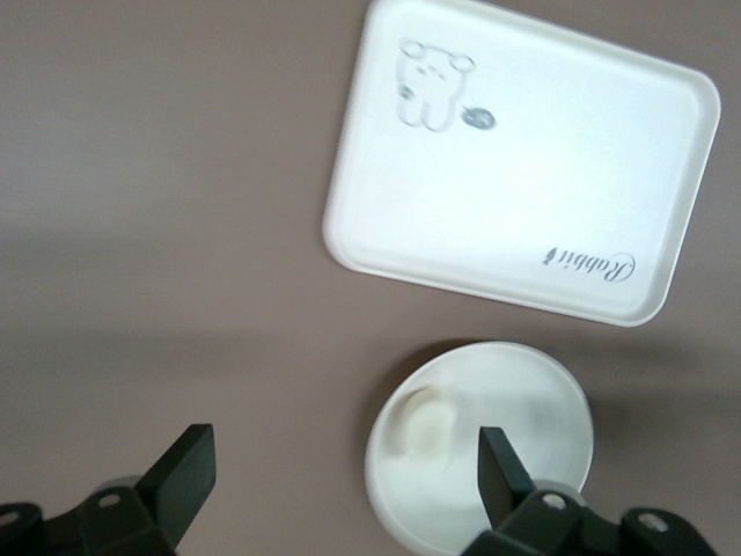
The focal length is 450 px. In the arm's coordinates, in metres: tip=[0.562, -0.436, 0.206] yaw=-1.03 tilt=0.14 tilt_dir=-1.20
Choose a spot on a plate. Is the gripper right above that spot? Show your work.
Plate: pixel (510, 405)
Where the gripper would land: (328, 331)
Offset right in the picture ≈ 0.159 m
Offset up in the picture ≈ -0.076 m
Picture right, in the arm's axes = (cos(yaw), sin(yaw)) = (cos(-1.03), sin(-1.03)) = (0.515, -0.857)
Picture up, in the arm's axes = (-sin(yaw), cos(yaw)) = (0.857, 0.515)
Move = offset right × picture right + offset up × picture up = 0.159 × (0.515, -0.857) + (-0.076) × (0.857, 0.515) = (0.017, -0.175) m
Target = tip + move = (0.562, -0.436) + (0.017, -0.175) = (0.579, -0.611) m
Length of the move = √(0.017² + (-0.175)²) = 0.176 m
Lined up (within 0.02 m)? 0.176 ≥ 0.02, so no
